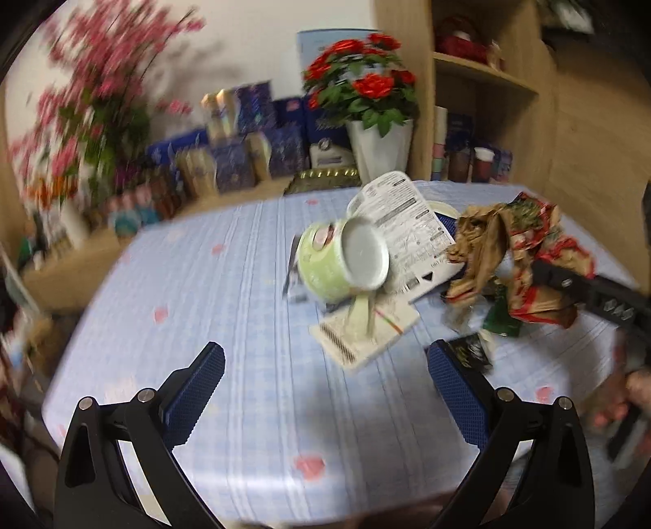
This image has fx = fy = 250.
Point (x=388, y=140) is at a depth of 52.6 cm.
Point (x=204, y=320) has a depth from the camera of 29.8 cm.
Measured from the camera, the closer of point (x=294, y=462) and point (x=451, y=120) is point (x=294, y=462).
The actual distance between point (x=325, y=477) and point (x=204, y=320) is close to 23.8 cm.
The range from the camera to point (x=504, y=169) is 65.4 cm.
